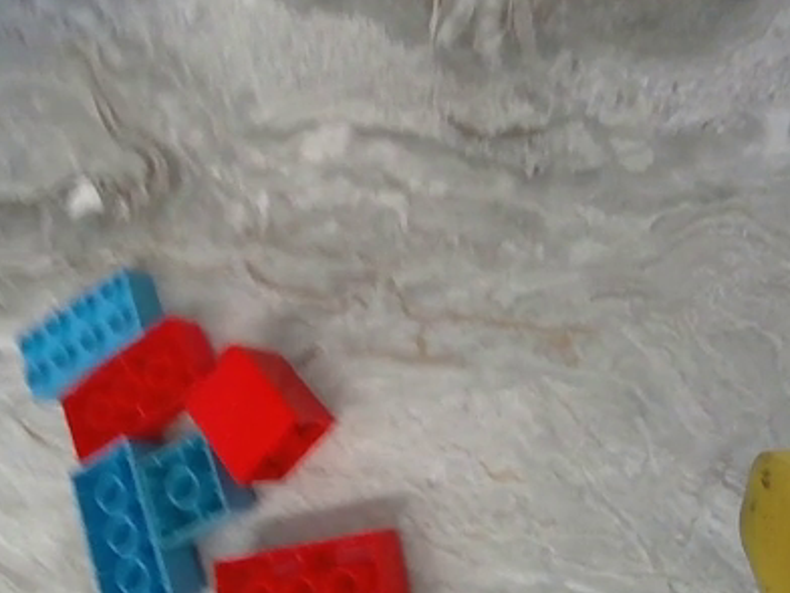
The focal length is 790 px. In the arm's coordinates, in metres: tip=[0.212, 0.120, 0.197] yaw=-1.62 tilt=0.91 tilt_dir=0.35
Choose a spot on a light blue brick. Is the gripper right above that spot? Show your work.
Light blue brick: pixel (111, 313)
Where the gripper would land: (623, 496)
Gap right in the picture ≈ -0.191 m
Gap up in the picture ≈ 0.077 m
Picture right, in the arm's axes = (cos(yaw), sin(yaw)) = (cos(-1.62), sin(-1.62)) = (-0.049, -0.999)
Picture up, in the arm's axes = (-sin(yaw), cos(yaw)) = (0.999, -0.049)
Move = gap right * picture right + gap up * picture up = -0.191 * (-0.049, -0.999) + 0.077 * (0.999, -0.049) = (0.086, 0.187) m
Goal = tip + move = (0.212, 0.120) + (0.086, 0.187) = (0.298, 0.307) m
Length of the move = sqrt(0.086^2 + 0.187^2) = 0.206 m
Lined up (within 0.02 m)? 0.206 >= 0.02, so no
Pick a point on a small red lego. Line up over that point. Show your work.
Small red lego: pixel (134, 394)
Where the gripper would land: (623, 496)
Gap right in the picture ≈ -0.179 m
Gap up in the picture ≈ 0.043 m
Picture right, in the arm's axes = (cos(yaw), sin(yaw)) = (cos(-1.62), sin(-1.62)) = (-0.049, -0.999)
Picture up, in the arm's axes = (-sin(yaw), cos(yaw)) = (0.999, -0.049)
Move = gap right * picture right + gap up * picture up = -0.179 * (-0.049, -0.999) + 0.043 * (0.999, -0.049) = (0.052, 0.177) m
Goal = tip + move = (0.212, 0.120) + (0.052, 0.177) = (0.264, 0.297) m
Length of the move = sqrt(0.052^2 + 0.177^2) = 0.184 m
Already lined up (within 0.02 m)? 0.184 >= 0.02, so no
